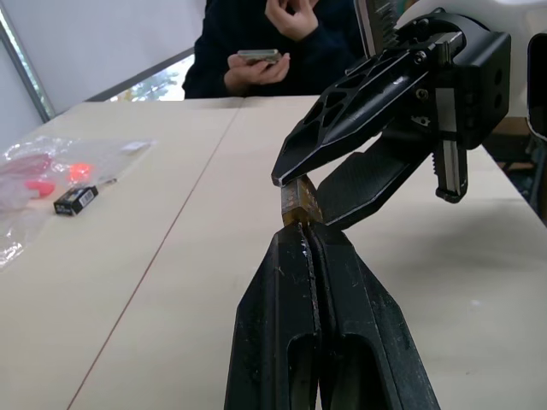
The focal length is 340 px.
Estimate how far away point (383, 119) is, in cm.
11.8
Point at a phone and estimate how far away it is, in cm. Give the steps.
Position in the image: (257, 57)
Edge pixels: (239, 56), (280, 56)
Span in the image = 280 − 239 = 41 px
Actual span ≈ 7.8 cm
Distance from the camera = focal length × actual span ÷ span in the image = 340 × 7.8 ÷ 41 = 64.7 cm
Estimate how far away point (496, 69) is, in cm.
11.8
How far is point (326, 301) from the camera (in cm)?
6.3
